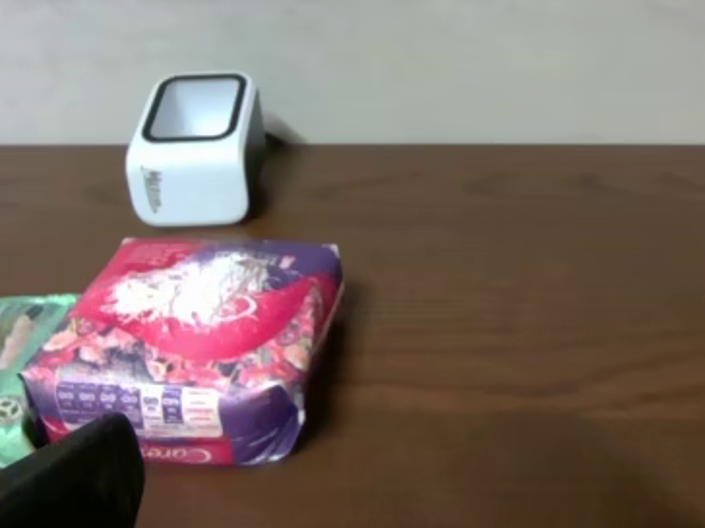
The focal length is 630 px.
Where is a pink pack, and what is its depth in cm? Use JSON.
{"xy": [179, 349], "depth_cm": 27.7}
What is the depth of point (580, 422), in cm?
30.8
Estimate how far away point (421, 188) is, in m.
0.528
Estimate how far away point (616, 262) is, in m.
0.427
